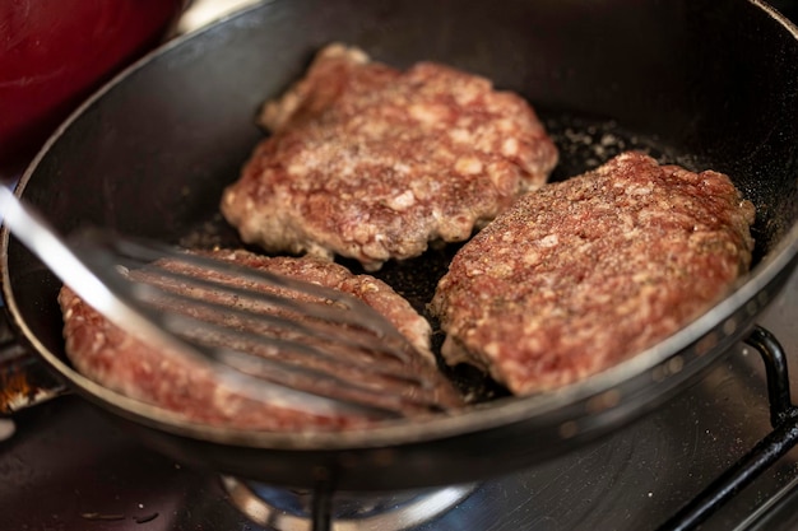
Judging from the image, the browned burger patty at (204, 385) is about 11 cm long.
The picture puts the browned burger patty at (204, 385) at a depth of 41 cm.
